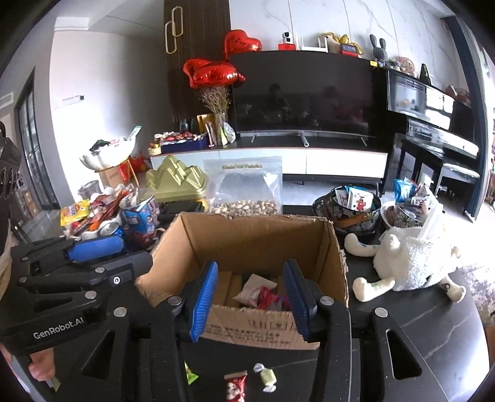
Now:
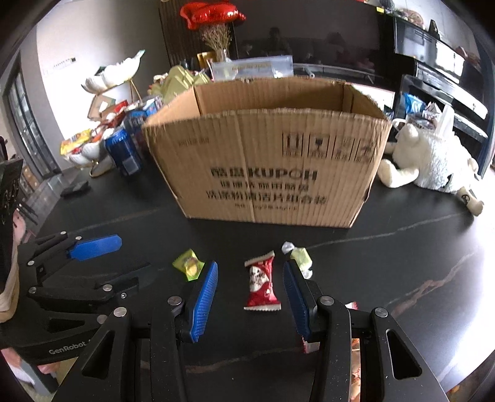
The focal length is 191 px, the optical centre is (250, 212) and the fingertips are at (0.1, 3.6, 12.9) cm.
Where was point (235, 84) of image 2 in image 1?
[219, 219]
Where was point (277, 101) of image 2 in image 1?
[258, 236]
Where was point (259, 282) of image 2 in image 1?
[233, 394]
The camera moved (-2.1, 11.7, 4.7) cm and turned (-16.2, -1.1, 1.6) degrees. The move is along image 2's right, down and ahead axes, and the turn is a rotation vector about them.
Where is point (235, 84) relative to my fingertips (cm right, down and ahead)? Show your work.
Same point in image 1: (219, 219)
Lens distortion: too large to triangulate
Estimated depth: about 23.2 cm
Right of the camera: about -2.2 cm
Down from the camera: about -18.6 cm
Offset = (right, down, depth) - fingertips = (-2.2, -18.6, 23.2) - (0.1, 3.6, 12.9) = (-2.3, -22.2, 10.3) cm
Is that point where the fingertips would close? no
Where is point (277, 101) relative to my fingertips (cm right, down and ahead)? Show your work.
Same point in image 1: (258, 236)
Lens distortion: too large to triangulate
Estimated depth: about 24.4 cm
Right of the camera: about 4.0 cm
Down from the camera: about -16.3 cm
Offset = (right, down, depth) - fingertips = (4.0, -16.3, 24.4) - (0.1, 3.6, 12.9) = (3.9, -19.9, 11.5) cm
Is that point where the fingertips would close? no
